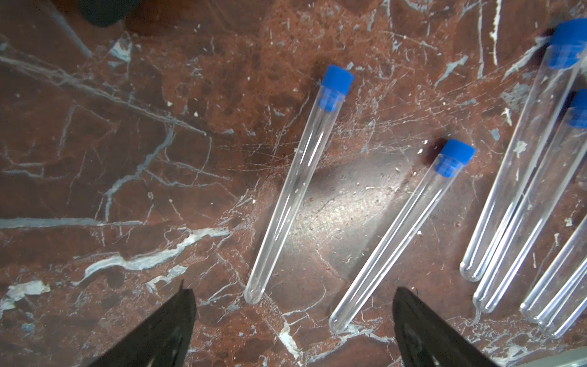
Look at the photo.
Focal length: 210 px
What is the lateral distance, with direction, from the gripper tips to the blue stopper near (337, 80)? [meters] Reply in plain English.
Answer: The side offset from the fingertips to the blue stopper near (337, 80) works out to 0.024 meters right.
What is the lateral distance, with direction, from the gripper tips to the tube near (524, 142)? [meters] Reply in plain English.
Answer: The side offset from the fingertips to the tube near (524, 142) works out to 0.154 meters right.
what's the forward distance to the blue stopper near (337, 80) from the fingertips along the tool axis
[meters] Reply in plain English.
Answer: Along the gripper's pointing direction, the blue stopper near (337, 80) lies ahead of the fingertips by 0.057 meters.
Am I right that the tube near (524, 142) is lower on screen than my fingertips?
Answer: No.
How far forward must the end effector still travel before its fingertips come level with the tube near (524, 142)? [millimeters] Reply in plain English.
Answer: The axial distance from the jaws to the tube near (524, 142) is 70 millimeters.
